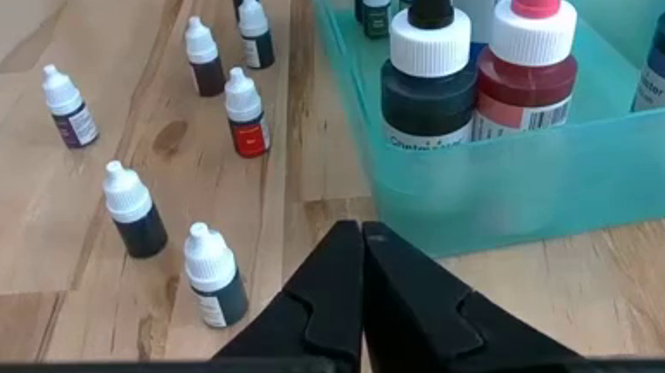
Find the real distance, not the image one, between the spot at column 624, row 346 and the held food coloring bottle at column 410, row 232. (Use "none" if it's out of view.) none
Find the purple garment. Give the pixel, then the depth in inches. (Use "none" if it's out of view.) none
